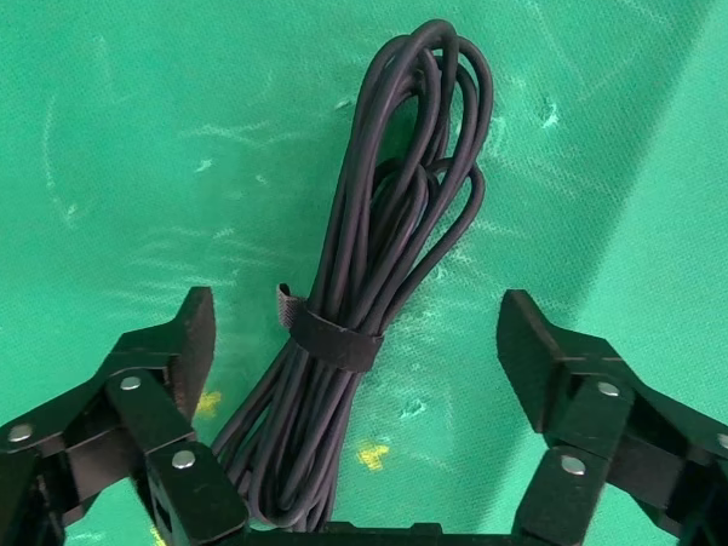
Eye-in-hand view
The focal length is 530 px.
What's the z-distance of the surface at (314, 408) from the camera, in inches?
6.2 inches

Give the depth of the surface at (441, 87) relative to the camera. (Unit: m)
0.148 metres

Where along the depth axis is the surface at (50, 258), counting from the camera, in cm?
16.7 centimetres

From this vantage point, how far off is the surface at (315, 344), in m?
0.150 metres

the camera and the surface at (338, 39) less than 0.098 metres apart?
no

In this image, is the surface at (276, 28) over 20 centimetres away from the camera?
no

